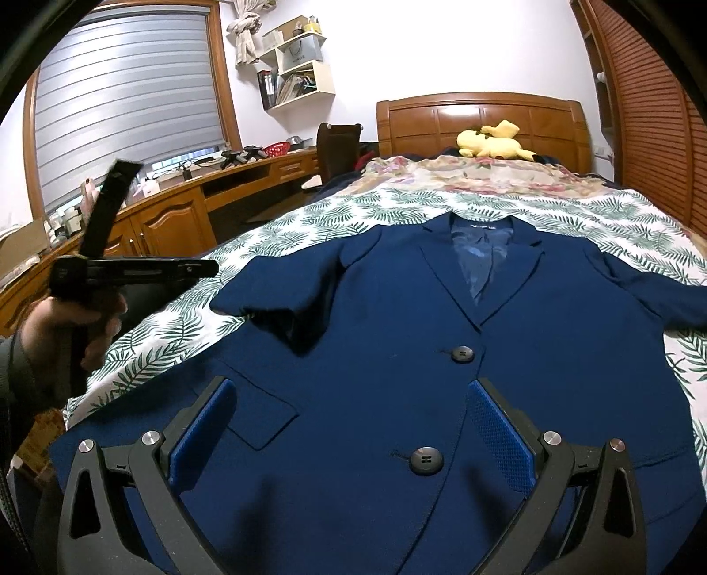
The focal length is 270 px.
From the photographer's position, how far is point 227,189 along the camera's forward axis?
3.833ft

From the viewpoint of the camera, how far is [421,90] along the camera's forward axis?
1.370 meters

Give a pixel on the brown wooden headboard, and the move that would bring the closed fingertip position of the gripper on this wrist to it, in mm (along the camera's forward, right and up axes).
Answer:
(482, 120), offset (1125, 744, 1128)

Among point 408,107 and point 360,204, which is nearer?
point 360,204

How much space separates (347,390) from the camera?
0.211 metres

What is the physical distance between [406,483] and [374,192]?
0.974m

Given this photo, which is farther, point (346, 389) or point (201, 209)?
point (201, 209)

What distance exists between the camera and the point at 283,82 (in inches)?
58.39

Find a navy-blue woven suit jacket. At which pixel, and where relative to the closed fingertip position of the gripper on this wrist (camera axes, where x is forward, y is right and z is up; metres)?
[398,336], offset (0.127, 0.037, 0.006)

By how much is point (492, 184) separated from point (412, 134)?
0.833 meters

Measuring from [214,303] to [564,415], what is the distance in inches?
16.43

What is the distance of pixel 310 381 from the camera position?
0.225 meters

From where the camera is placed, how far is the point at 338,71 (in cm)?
146.5

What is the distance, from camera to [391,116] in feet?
4.947

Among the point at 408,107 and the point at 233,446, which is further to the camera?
the point at 408,107

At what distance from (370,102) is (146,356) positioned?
6.497ft

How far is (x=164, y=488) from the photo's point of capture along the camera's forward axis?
4.6 centimetres

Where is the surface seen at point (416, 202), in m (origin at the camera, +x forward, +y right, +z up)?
(0.749, 0.172, 0.290)

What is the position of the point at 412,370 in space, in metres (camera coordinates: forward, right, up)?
(0.218, 0.045, -0.054)
